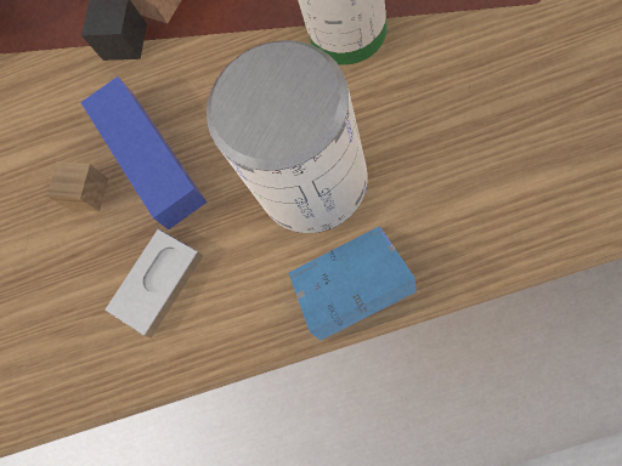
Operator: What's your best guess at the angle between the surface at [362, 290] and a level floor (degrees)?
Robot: 37
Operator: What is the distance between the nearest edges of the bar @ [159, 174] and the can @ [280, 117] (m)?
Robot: 0.038
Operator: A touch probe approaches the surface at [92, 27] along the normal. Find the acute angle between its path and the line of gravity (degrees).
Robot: 0
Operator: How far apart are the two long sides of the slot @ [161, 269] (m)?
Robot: 0.017
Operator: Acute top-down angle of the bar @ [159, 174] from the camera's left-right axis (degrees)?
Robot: 55
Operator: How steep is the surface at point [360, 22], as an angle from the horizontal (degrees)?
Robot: 90
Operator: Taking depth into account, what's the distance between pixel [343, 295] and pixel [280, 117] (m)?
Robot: 0.112
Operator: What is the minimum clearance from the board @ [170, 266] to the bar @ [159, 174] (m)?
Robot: 0.003
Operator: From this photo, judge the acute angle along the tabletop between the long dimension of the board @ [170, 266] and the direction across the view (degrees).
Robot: 59
